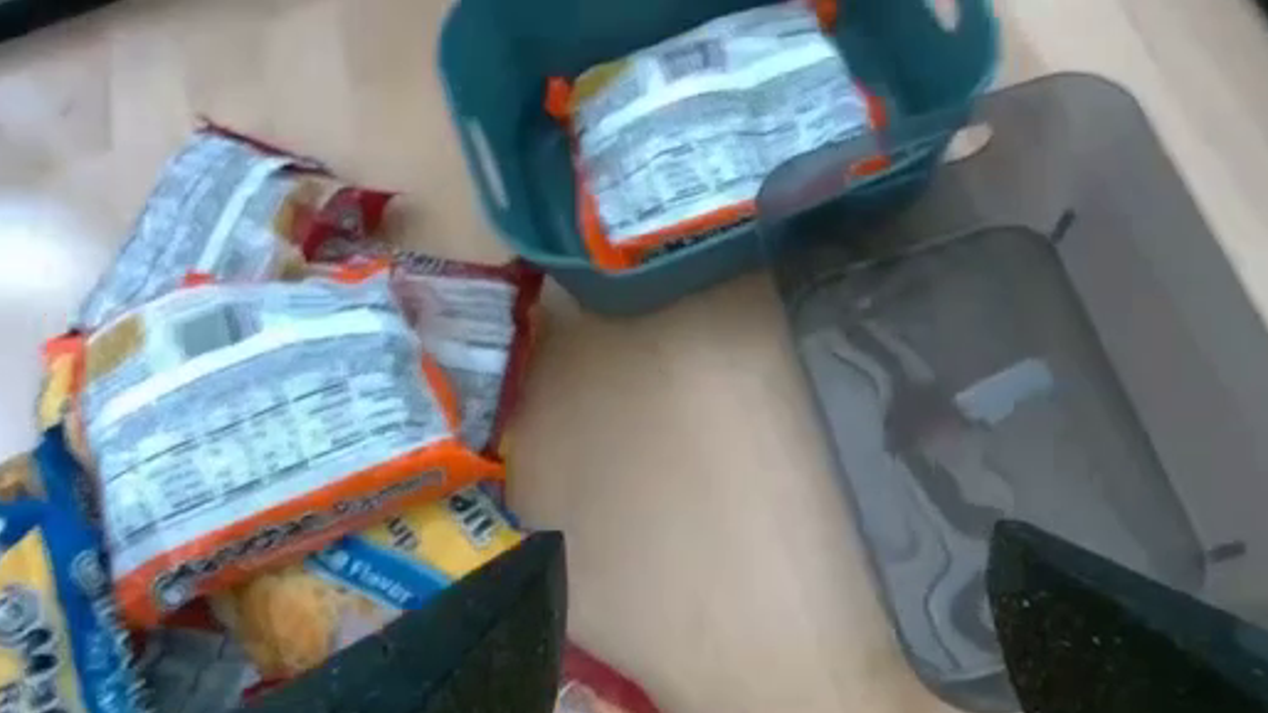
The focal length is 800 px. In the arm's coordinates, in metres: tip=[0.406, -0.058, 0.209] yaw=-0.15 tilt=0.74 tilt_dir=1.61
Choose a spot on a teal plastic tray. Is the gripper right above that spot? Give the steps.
Teal plastic tray: pixel (502, 168)
Where the gripper would land: (820, 688)
Error right in the image ≈ -0.123 m
Error up in the image ≈ 0.208 m
Image right, in the arm's axes = (cos(yaw), sin(yaw)) = (cos(-0.15), sin(-0.15)) = (0.989, -0.149)
Image up, in the arm's axes = (-sin(yaw), cos(yaw)) = (0.149, 0.989)
Move = error right * image right + error up * image up = -0.123 * (0.989, -0.149) + 0.208 * (0.149, 0.989) = (-0.091, 0.224) m
New position = tip + move = (0.406, -0.058) + (-0.091, 0.224) = (0.315, 0.166) m
Length of the move = sqrt((-0.091)^2 + 0.224^2) = 0.242 m
Lined up (within 0.02 m)? 0.242 >= 0.02, so no
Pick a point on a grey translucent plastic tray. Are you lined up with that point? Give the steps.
Grey translucent plastic tray: pixel (1143, 467)
Where the gripper would land: (820, 688)
Error right in the image ≈ 0.130 m
Error up in the image ≈ 0.082 m
Image right, in the arm's axes = (cos(yaw), sin(yaw)) = (cos(-0.15), sin(-0.15)) = (0.989, -0.149)
Image up, in the arm's axes = (-sin(yaw), cos(yaw)) = (0.149, 0.989)
Move = error right * image right + error up * image up = 0.130 * (0.989, -0.149) + 0.082 * (0.149, 0.989) = (0.141, 0.062) m
New position = tip + move = (0.406, -0.058) + (0.141, 0.062) = (0.547, 0.004) m
Length of the move = sqrt(0.141^2 + 0.062^2) = 0.154 m
Lined up (within 0.02 m)? 0.154 >= 0.02, so no
